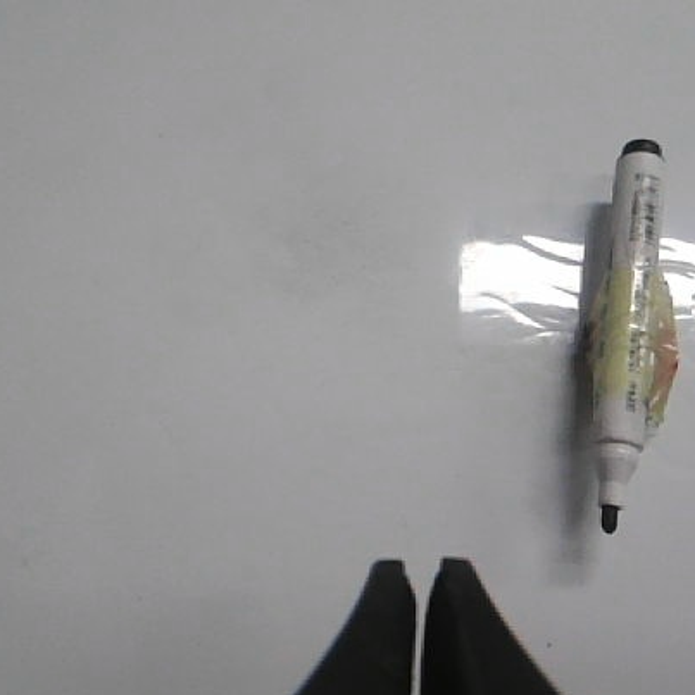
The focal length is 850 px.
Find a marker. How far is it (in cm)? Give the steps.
Position in the image: (621, 335)
Endpoints: (608, 531), (642, 140)
Size in the image = √((642 - 608)² + (531 - 140)²) = 392 px
Actual size ≈ 12.7 cm
Depth = focal length · actual size / size in the image = 850 · 12.7 / 392 = 27.5 cm
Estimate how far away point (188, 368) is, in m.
0.273
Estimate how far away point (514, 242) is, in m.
0.296
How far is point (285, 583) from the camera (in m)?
0.252
